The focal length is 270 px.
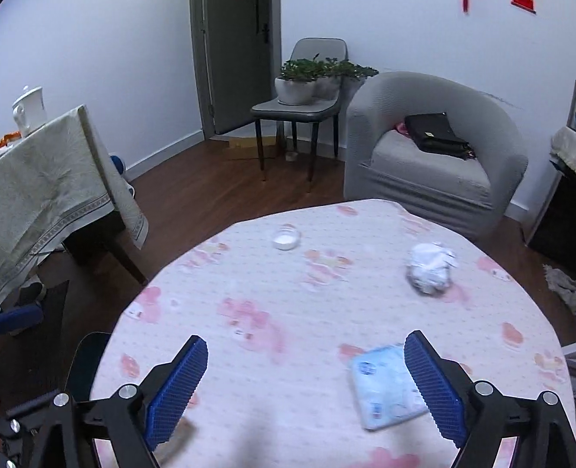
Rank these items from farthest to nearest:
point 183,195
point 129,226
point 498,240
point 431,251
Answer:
point 183,195
point 498,240
point 129,226
point 431,251

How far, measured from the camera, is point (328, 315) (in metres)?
0.228

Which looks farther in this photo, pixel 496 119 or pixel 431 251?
pixel 496 119

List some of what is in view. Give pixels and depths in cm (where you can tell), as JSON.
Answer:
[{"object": "small white lid", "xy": [286, 238], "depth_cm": 31.1}, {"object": "crumpled white paper ball", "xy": [431, 267], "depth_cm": 22.5}, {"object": "cloth-covered table", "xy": [33, 194]}, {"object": "pink patterned cloth", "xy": [263, 298], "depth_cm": 24.6}, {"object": "light blue tissue pack", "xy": [386, 386], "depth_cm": 15.1}, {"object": "grey armchair", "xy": [431, 159], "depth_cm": 87.9}]

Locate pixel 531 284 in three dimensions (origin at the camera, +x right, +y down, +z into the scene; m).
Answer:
(1.089, 0.194, 0.800)

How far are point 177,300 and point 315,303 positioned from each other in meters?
0.139

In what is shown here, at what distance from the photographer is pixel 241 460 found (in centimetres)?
13.3

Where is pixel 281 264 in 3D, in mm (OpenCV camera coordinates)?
(-7, 32, 280)

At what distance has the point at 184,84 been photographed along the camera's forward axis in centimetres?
184.3

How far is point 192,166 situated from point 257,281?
5.755ft

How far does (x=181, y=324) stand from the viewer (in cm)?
22.6

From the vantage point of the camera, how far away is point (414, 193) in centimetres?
91.1

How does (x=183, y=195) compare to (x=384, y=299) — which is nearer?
(x=384, y=299)

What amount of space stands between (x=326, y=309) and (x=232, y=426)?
13.2 centimetres

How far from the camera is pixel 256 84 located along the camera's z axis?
243.0cm

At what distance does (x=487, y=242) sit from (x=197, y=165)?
1867mm

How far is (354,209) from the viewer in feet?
1.148

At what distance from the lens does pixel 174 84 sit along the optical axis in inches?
69.30
